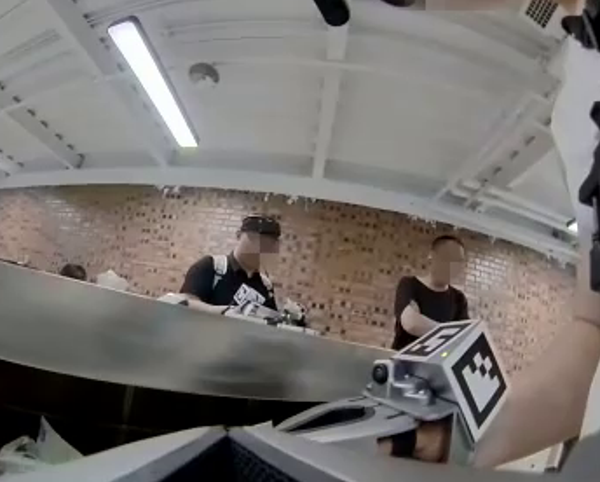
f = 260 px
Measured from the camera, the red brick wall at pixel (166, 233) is 226.4 cm away.
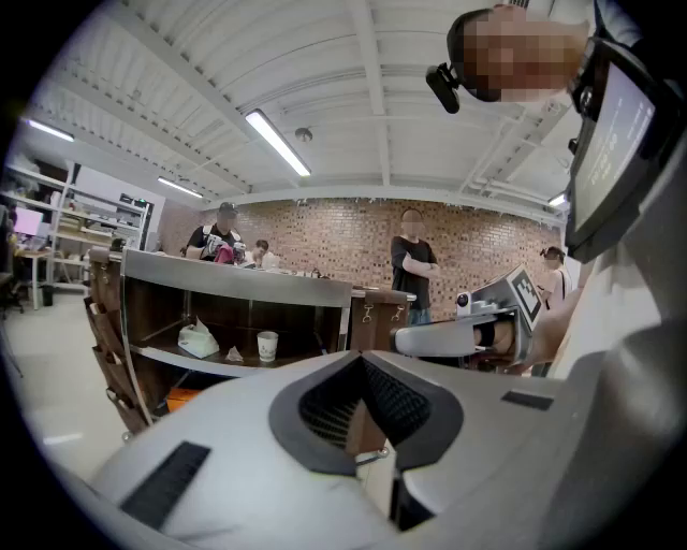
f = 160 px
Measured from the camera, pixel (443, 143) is 140.7 cm away.
